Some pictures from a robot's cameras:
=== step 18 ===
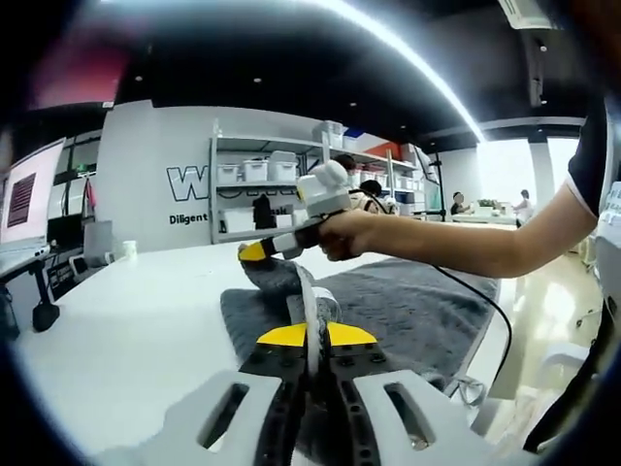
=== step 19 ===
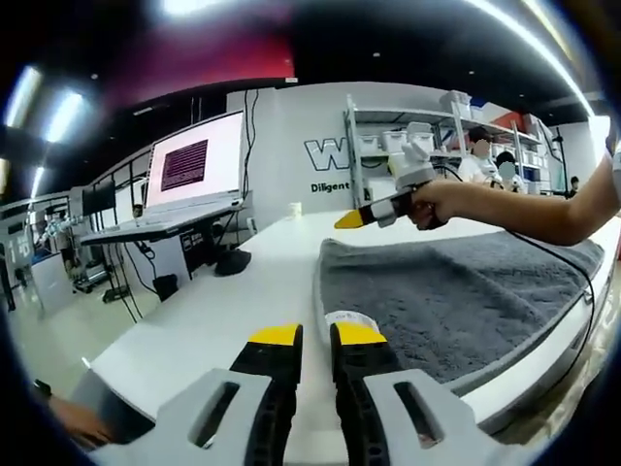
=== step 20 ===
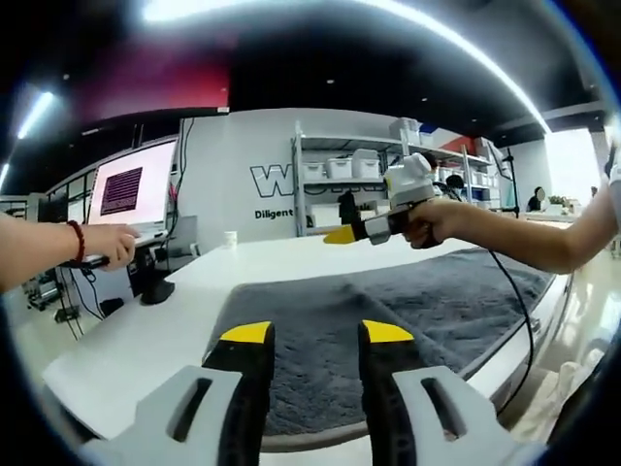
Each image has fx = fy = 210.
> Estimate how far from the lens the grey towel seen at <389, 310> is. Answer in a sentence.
The camera sees the grey towel seen at <389, 310> at a depth of 0.24 metres.
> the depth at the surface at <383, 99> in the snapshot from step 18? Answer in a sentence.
From the lens, the surface at <383, 99> in the snapshot from step 18 is about 2.82 metres away.
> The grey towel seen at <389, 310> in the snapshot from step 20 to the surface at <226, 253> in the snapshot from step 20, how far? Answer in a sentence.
The real-world distance between the grey towel seen at <389, 310> in the snapshot from step 20 and the surface at <226, 253> in the snapshot from step 20 is approximately 0.74 metres.
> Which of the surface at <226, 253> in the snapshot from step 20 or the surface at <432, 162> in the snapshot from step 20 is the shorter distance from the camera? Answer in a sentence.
In the depth comparison of the surface at <226, 253> in the snapshot from step 20 and the surface at <432, 162> in the snapshot from step 20, the closer one is the surface at <226, 253> in the snapshot from step 20.
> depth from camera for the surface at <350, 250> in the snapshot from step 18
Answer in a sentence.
The distance between the camera and the surface at <350, 250> in the snapshot from step 18 comes out to 0.29 metres.
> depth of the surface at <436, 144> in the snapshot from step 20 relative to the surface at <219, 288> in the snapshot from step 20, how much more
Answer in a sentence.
The difference in camera distance, the surface at <436, 144> in the snapshot from step 20 minus the surface at <219, 288> in the snapshot from step 20, is 3.04 metres.
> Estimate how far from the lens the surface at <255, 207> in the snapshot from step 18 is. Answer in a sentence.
Relative to the camera, the surface at <255, 207> in the snapshot from step 18 sits at a depth of 2.61 metres.
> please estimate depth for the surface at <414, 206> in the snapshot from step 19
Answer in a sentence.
The camera sees the surface at <414, 206> in the snapshot from step 19 at a depth of 0.29 metres.
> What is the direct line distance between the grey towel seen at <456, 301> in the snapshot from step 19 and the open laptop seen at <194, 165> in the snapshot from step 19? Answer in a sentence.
The 3D distance between the grey towel seen at <456, 301> in the snapshot from step 19 and the open laptop seen at <194, 165> in the snapshot from step 19 comes to 0.59 metres.
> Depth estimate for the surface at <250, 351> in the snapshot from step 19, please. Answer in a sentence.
The surface at <250, 351> in the snapshot from step 19 sits 0.08 metres from the camera.
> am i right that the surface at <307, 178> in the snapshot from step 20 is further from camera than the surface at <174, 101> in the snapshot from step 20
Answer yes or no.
Yes
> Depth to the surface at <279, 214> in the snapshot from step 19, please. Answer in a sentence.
The distance between the camera and the surface at <279, 214> in the snapshot from step 19 comes out to 2.73 metres.
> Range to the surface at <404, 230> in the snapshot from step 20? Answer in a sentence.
The range from the camera to the surface at <404, 230> in the snapshot from step 20 is 0.29 metres.
